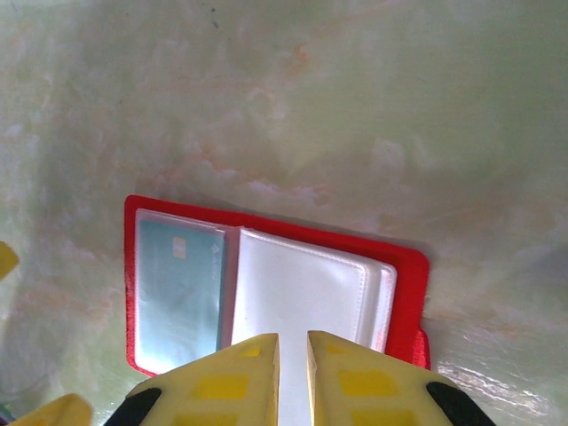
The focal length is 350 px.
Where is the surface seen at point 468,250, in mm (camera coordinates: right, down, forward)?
(65, 13, 123)

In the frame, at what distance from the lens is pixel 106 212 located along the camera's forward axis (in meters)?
0.222

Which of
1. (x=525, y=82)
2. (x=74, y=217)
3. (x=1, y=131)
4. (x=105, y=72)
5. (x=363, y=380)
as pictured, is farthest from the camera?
(x=1, y=131)

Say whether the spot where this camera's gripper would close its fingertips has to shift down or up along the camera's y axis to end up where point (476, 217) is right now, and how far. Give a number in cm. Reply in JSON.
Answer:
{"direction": "up", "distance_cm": 3.5}

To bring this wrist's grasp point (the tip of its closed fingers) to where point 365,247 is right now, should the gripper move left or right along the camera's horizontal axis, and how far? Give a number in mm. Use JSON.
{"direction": "right", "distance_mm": 30}

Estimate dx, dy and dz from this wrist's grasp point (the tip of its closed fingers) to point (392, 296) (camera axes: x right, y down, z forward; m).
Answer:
(0.039, -0.005, 0.038)

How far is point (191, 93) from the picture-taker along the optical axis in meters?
0.177

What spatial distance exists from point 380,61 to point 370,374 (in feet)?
0.362

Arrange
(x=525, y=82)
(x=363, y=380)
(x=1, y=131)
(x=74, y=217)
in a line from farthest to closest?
(x=1, y=131), (x=74, y=217), (x=525, y=82), (x=363, y=380)

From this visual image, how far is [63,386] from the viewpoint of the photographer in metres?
0.276

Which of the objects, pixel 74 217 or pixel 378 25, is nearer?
pixel 378 25

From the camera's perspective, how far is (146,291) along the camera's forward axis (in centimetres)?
19.3

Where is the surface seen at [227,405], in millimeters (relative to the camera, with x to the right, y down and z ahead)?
(-10, 33, 60)

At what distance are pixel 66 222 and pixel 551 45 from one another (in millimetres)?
285

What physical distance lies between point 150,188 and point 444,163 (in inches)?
6.11

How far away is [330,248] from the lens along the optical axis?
144mm

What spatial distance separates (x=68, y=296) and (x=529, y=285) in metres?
0.285

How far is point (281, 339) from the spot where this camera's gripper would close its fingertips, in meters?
0.069

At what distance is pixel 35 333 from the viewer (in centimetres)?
29.0

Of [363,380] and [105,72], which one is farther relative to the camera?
[105,72]

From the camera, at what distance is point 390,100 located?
0.130m

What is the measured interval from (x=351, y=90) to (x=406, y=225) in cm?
5.7

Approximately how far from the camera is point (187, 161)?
0.601 feet

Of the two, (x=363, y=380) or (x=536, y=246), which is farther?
(x=536, y=246)

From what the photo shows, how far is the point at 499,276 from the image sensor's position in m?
0.119

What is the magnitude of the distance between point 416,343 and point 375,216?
0.051 m

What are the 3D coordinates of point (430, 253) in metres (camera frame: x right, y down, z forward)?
(0.054, 0.015, 0.129)
